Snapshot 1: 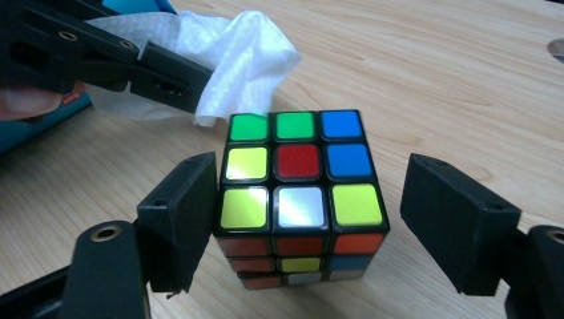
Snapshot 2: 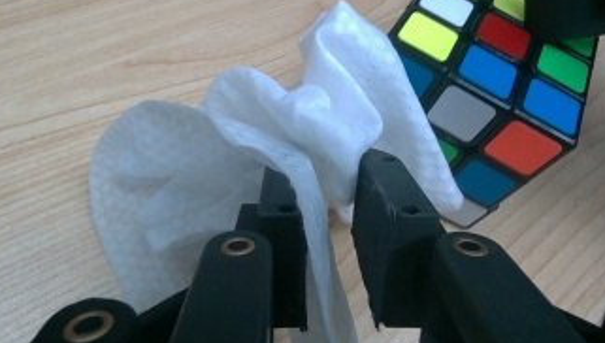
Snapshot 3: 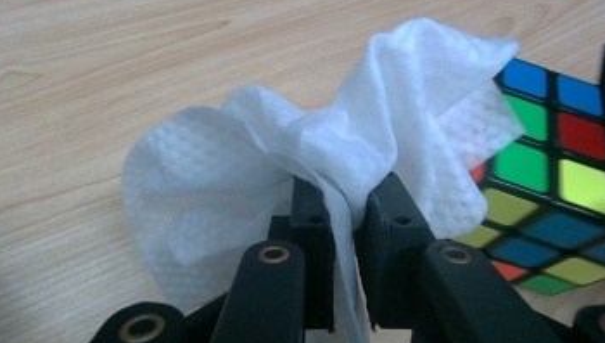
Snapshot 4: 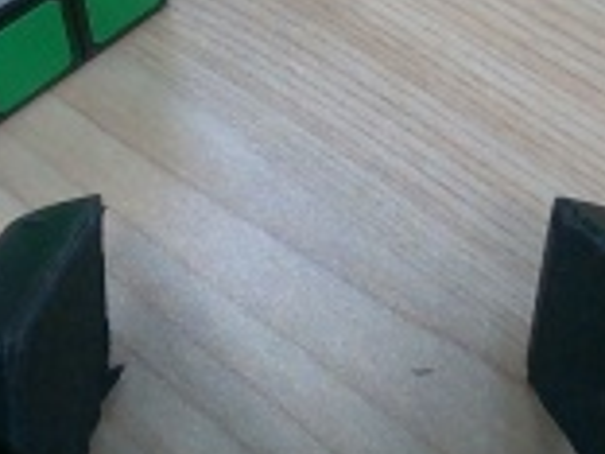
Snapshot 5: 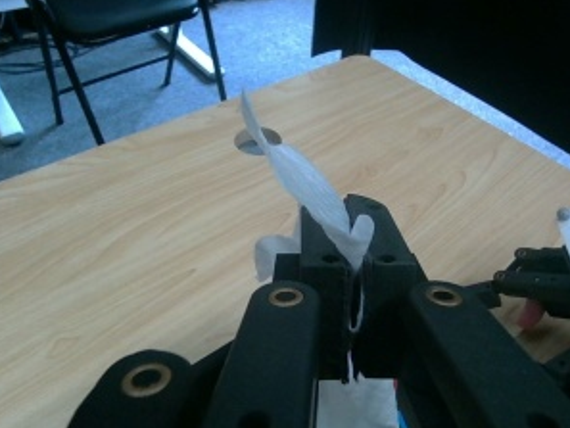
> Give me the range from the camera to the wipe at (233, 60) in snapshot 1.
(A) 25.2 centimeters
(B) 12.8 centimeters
B
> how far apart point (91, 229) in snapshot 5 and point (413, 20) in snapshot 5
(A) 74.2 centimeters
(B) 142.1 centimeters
B
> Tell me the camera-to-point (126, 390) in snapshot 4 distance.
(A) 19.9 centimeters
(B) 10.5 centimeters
B
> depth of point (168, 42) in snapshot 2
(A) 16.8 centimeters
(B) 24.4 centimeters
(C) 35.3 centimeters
A
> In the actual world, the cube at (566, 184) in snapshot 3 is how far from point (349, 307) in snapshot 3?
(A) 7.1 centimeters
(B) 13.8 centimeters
A
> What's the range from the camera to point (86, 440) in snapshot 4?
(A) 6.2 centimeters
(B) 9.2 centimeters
B
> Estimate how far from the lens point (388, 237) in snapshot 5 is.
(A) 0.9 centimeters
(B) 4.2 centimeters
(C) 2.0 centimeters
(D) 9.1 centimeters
D
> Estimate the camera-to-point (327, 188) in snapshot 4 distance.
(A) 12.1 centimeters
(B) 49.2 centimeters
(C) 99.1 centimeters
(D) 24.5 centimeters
A
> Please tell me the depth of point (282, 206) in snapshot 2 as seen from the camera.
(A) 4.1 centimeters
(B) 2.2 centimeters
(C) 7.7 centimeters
C
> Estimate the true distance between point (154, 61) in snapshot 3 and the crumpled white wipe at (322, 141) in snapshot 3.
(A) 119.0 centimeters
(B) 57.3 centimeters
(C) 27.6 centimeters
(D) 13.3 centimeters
D
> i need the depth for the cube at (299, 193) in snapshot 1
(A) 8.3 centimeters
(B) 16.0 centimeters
A
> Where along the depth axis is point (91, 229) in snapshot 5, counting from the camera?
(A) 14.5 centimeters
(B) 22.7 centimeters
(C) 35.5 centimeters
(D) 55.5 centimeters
C
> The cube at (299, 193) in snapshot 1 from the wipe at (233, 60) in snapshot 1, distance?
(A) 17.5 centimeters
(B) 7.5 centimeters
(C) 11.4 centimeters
B
